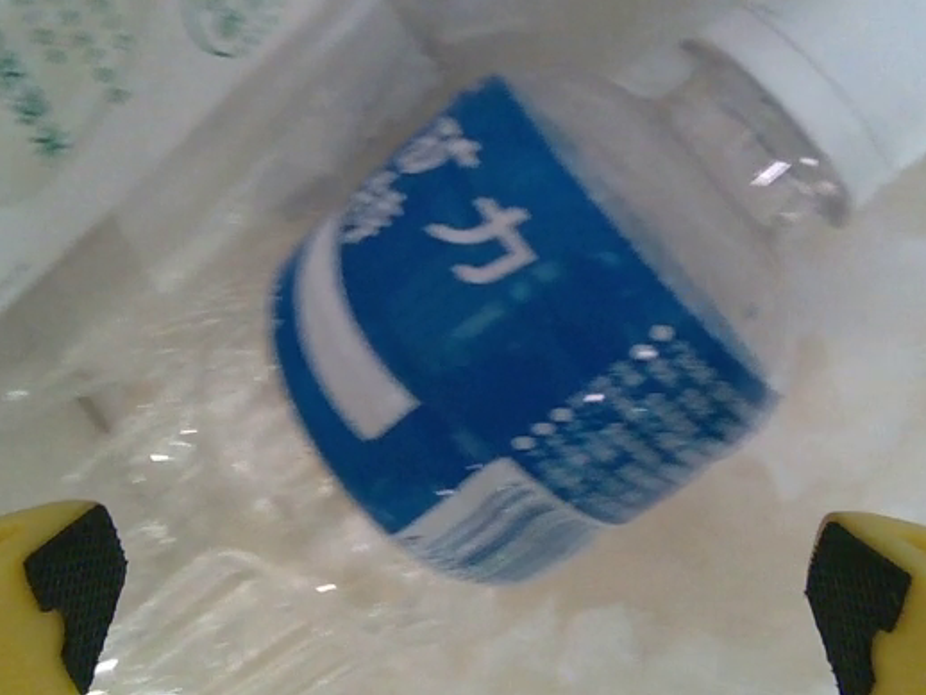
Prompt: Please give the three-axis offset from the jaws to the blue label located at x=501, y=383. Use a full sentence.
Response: The arm brings its fingertips to the blue label located at x=501, y=383 by translating the gripper 0 centimetres to the right, 3 centimetres up and 0 centimetres back.

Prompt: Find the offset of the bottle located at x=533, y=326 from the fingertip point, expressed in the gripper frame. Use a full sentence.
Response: My fingers reach the bottle located at x=533, y=326 once I move 1 centimetre to the right, 3 centimetres up and 0 centimetres back.

